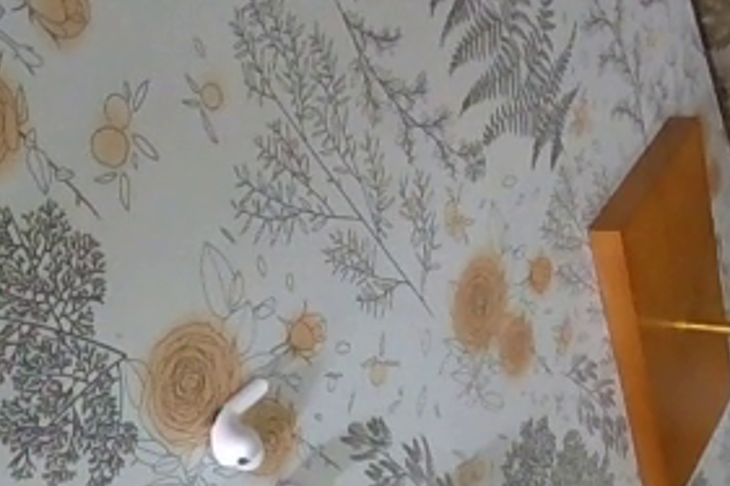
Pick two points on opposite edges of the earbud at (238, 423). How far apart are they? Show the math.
Real size: about 2.7 cm
Edges: (235, 469), (241, 388)
Apparent size = sqrt((241 - 235)^2 + (469 - 388)^2) = 81 px
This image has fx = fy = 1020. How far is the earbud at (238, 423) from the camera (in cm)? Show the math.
Depth = focal length * real size / apparent size = 1020 * 2.7 / 81 = 34.0 cm
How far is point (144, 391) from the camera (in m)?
0.30
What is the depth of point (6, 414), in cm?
26.8
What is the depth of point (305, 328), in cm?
35.9
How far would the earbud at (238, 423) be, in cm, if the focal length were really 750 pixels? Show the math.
Depth = focal length * real size / apparent size = 750 * 2.7 / 81 = 25.0 cm
